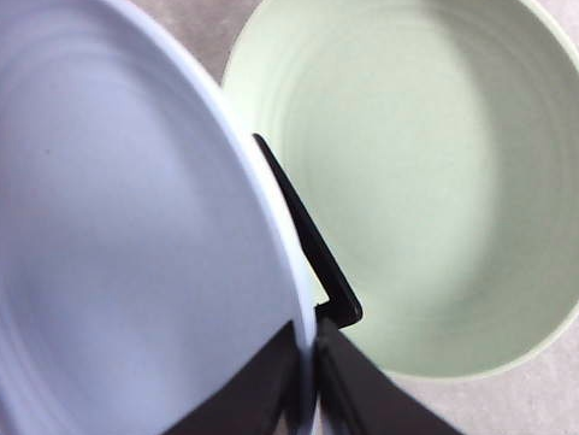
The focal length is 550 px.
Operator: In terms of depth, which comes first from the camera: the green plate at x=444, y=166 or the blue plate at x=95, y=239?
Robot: the blue plate
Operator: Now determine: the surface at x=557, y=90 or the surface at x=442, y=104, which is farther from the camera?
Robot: the surface at x=442, y=104
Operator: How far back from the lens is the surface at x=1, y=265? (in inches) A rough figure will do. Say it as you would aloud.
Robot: eight inches
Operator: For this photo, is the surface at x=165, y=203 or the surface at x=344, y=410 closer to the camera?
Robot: the surface at x=344, y=410
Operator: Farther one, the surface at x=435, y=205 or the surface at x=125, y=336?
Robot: the surface at x=435, y=205
